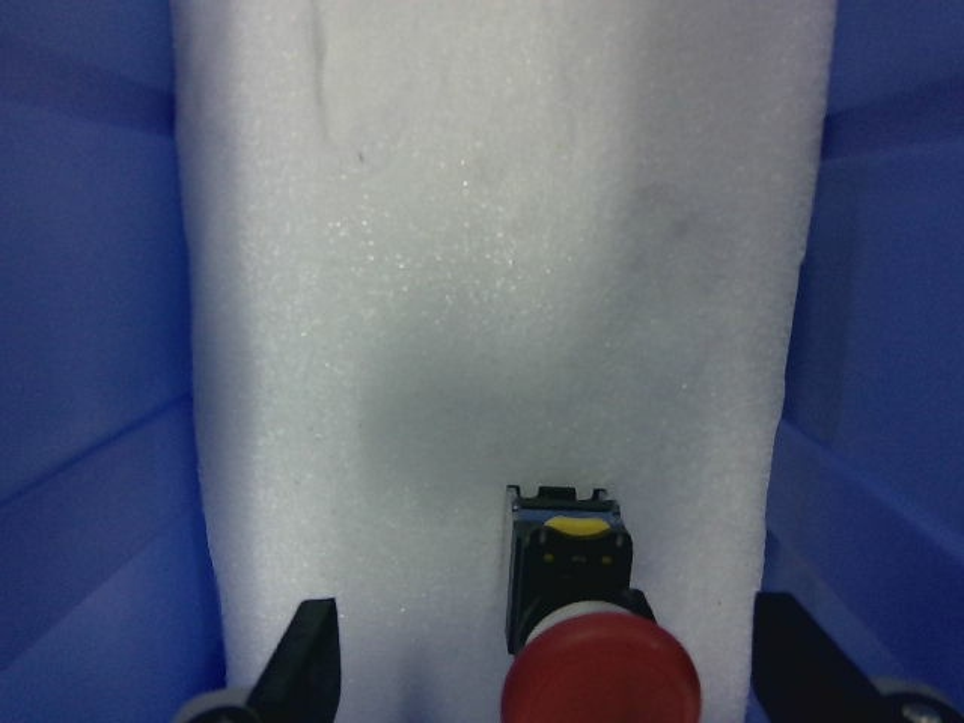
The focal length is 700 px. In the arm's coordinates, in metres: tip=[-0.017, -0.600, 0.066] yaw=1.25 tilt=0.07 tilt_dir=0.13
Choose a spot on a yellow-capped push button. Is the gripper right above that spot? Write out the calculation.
Yellow-capped push button: pixel (570, 526)
Where the gripper would land: (540, 614)
Offset right in the picture: about 0.008 m
Offset up in the picture: about 0.017 m
Picture right, in the arm's axes = (cos(yaw), sin(yaw)) = (cos(1.25), sin(1.25)) = (0.315, 0.949)
Picture up, in the arm's axes = (-sin(yaw), cos(yaw)) = (-0.949, 0.315)
Move = offset right * picture right + offset up * picture up = 0.008 * (0.315, 0.949) + 0.017 * (-0.949, 0.315) = (-0.014, 0.013) m
New position = tip + move = (-0.017, -0.600) + (-0.014, 0.013) = (-0.031, -0.587) m
Distance to move = sqrt((-0.014)^2 + 0.013^2) = 0.019 m
Lined up (within 0.02 m)? 0.019 < 0.02, so yes
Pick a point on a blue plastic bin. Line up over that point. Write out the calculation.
Blue plastic bin: pixel (109, 601)
Where the gripper would land: (540, 614)
Offset right in the picture: about -0.101 m
Offset up in the picture: about 0.003 m
Picture right, in the arm's axes = (cos(yaw), sin(yaw)) = (cos(1.25), sin(1.25)) = (0.315, 0.949)
Picture up, in the arm's axes = (-sin(yaw), cos(yaw)) = (-0.949, 0.315)
Move = offset right * picture right + offset up * picture up = -0.101 * (0.315, 0.949) + 0.003 * (-0.949, 0.315) = (-0.035, -0.095) m
New position = tip + move = (-0.017, -0.600) + (-0.035, -0.095) = (-0.052, -0.695) m
Distance to move = sqrt((-0.035)^2 + (-0.095)^2) = 0.101 m
Lined up to begin with (within 0.02 m)? 0.101 >= 0.02, so no
